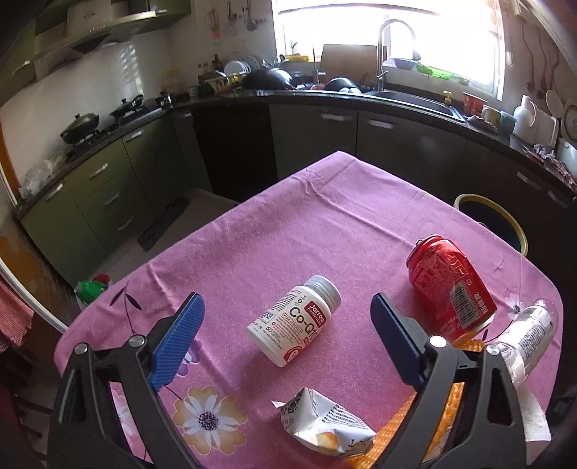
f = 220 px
### which of the point at 423,222 and the point at 265,187 does the camera see from farther away
point at 265,187

### which of the point at 233,185 and the point at 254,266 does the camera see from farther away
point at 233,185

### which of the point at 440,196 and the point at 224,183 does the camera see from farther away
point at 224,183

